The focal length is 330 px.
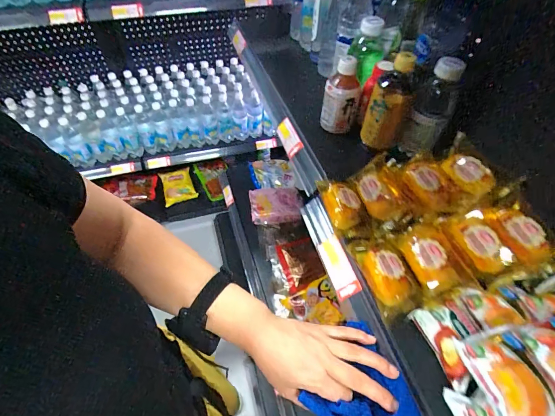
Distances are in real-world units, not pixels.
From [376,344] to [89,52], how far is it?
5.452ft

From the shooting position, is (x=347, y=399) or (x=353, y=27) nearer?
(x=347, y=399)

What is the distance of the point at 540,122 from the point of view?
1.471 ft

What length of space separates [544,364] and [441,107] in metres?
0.377

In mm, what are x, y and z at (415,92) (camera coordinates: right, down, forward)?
(219, -183, 517)

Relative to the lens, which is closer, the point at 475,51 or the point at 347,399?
the point at 347,399

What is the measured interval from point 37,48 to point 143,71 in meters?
0.417

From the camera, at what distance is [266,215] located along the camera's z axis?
1.249 metres

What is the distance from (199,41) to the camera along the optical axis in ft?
5.372

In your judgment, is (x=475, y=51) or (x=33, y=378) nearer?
(x=33, y=378)

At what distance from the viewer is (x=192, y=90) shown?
152.9 cm

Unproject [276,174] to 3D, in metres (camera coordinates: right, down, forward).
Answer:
(-0.006, -0.145, 1.413)

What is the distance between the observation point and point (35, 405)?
346mm

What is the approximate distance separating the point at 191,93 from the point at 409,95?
122.2 centimetres

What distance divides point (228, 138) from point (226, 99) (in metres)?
0.184

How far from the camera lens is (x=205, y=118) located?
1481mm

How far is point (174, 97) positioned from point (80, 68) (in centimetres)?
45.0

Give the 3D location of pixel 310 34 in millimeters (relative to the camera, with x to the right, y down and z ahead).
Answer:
(88, -463, 868)

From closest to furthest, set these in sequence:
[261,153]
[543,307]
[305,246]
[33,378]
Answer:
[33,378], [543,307], [305,246], [261,153]

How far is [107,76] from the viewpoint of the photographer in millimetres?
1525

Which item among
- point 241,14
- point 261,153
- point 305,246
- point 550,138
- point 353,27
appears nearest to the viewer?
point 550,138

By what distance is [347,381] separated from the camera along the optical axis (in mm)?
381

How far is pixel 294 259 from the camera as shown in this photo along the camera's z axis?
1095 mm
